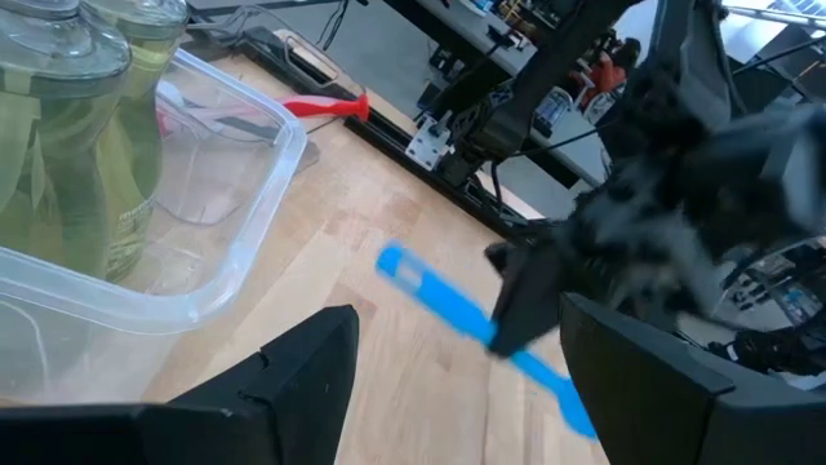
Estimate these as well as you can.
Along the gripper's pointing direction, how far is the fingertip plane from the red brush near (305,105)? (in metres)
0.362

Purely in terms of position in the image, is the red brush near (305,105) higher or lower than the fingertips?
higher

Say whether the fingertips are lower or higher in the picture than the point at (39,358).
higher

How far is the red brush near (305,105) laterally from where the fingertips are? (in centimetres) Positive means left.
+12.8

